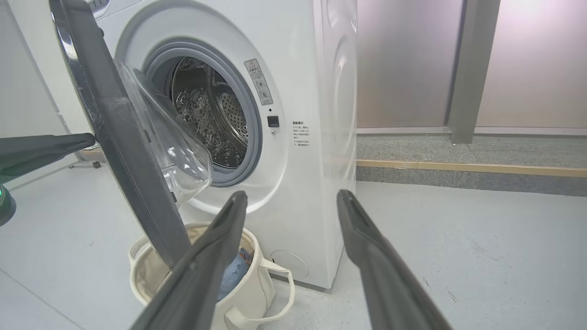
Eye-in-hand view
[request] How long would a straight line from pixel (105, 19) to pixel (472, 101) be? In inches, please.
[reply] They're about 53.4 in apart.
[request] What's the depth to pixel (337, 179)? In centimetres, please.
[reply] It's roughly 56.6 cm from the lens.
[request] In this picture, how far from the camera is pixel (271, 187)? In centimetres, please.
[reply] About 52.4 cm from the camera.
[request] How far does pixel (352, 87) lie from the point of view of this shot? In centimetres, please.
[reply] The depth is 65.6 cm.
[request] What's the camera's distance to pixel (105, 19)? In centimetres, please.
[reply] Around 46.9 cm.
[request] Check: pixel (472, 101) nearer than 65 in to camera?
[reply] Yes.
